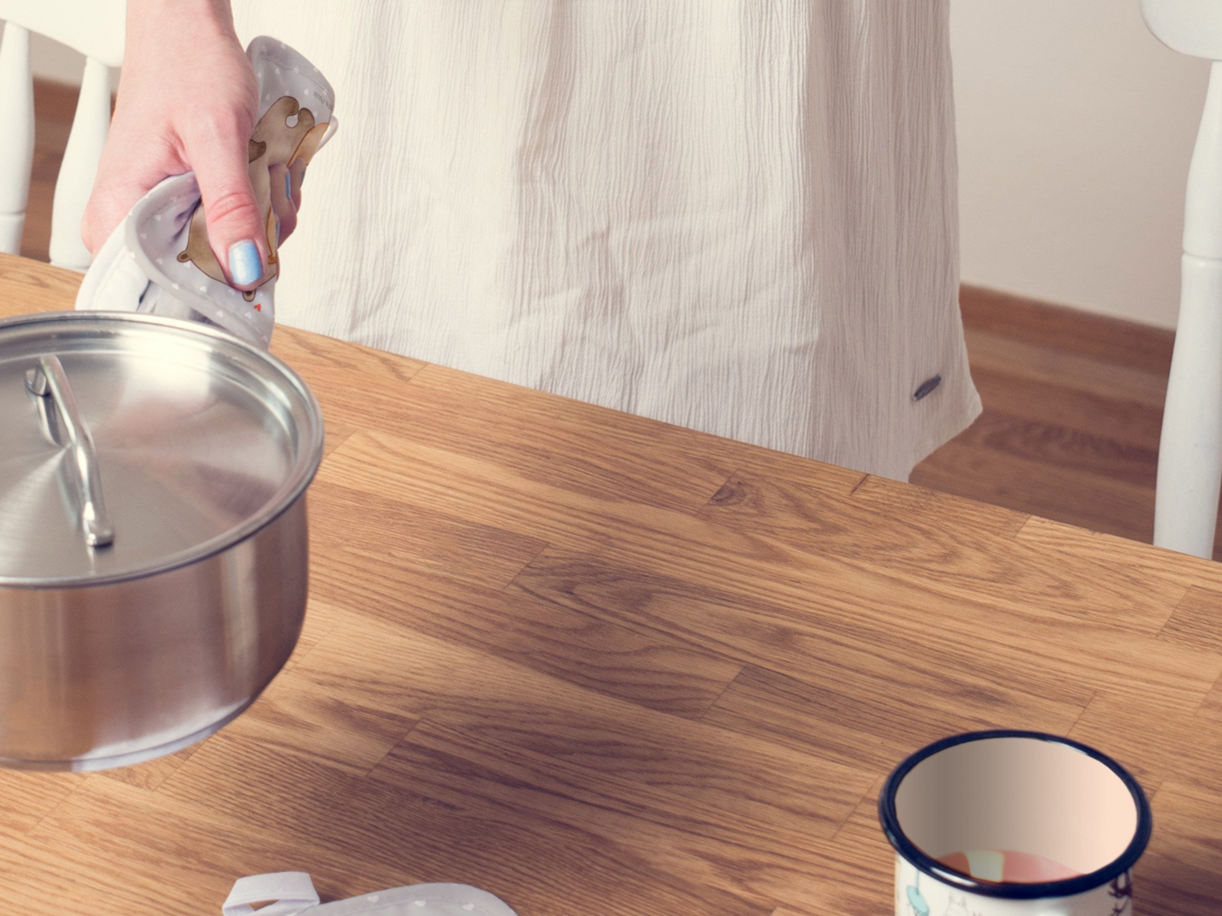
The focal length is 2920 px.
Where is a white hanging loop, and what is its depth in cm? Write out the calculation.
Location: (270, 890)
Endpoints: (224, 902), (315, 887)
Size in pixels = √((315 - 224)² + (902 - 887)²) = 92 px
Actual size ≈ 3.7 cm
Depth = focal length · actual size / size in pixels = 2920 · 3.7 / 92 = 117.4 cm
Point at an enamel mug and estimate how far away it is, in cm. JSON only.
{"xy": [1013, 894], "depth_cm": 103.4}
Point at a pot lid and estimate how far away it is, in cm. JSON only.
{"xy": [64, 447], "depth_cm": 109.3}
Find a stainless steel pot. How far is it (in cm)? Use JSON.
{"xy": [68, 533], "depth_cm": 105.4}
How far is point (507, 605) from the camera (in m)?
1.34
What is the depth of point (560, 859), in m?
1.18
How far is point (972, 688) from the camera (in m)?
1.27
